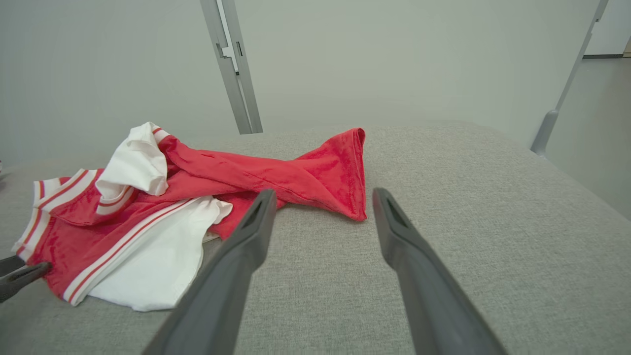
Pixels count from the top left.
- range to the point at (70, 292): 199 mm
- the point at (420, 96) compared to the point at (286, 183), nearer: the point at (286, 183)
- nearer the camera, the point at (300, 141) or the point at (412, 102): the point at (300, 141)
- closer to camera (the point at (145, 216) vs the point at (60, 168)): the point at (145, 216)
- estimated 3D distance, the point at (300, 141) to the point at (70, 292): 324 mm
